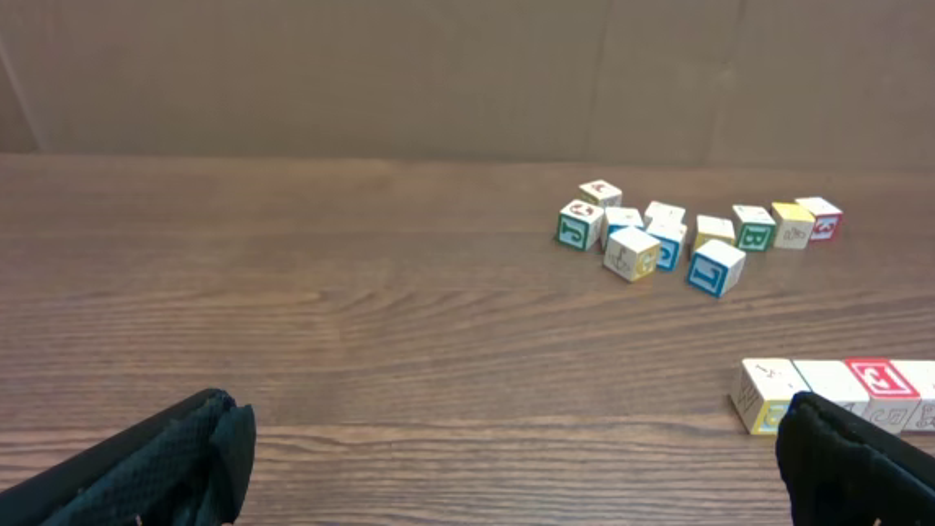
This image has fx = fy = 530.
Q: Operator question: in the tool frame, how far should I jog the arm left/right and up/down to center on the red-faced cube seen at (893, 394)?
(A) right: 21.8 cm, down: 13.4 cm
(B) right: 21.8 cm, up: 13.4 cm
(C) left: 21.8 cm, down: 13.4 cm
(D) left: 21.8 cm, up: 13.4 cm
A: (A)
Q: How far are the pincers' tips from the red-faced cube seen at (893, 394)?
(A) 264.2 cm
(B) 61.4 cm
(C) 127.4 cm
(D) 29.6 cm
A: (D)
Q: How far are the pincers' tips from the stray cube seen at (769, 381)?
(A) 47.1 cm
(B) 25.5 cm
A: (B)
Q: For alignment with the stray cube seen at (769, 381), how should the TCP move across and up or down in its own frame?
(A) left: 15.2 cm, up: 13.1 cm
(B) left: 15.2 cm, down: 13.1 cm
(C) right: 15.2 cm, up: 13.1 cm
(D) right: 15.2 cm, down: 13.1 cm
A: (D)
